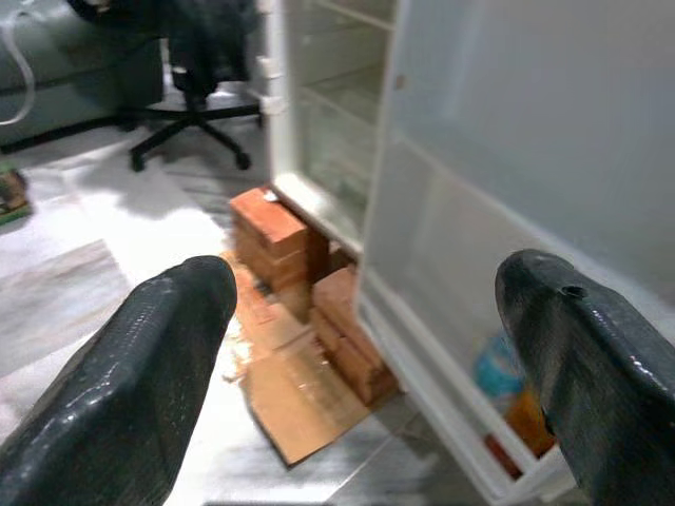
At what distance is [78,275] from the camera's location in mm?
1115

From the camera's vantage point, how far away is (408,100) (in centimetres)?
45.6

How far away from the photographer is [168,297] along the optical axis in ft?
0.24

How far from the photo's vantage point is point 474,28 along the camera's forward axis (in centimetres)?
37.7

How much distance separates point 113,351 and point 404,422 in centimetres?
90.7

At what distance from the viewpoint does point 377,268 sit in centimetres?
62.6

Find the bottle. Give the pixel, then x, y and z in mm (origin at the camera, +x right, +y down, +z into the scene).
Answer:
(496, 369), at (180, 137, 496)

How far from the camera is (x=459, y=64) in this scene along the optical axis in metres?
0.41

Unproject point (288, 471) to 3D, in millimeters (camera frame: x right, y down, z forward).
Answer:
(-100, 418, 809)

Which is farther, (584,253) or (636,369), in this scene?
(584,253)

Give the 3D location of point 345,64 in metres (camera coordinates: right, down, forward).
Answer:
(0.009, -0.420, 0.957)

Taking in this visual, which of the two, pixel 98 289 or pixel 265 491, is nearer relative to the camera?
pixel 265 491

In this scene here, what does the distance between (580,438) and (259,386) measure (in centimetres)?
89.4

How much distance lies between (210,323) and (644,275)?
1.145 feet

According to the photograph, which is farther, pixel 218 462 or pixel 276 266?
pixel 276 266

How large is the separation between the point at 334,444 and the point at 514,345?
0.84 meters

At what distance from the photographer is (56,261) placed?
1.15m

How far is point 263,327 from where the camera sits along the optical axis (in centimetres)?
102.1
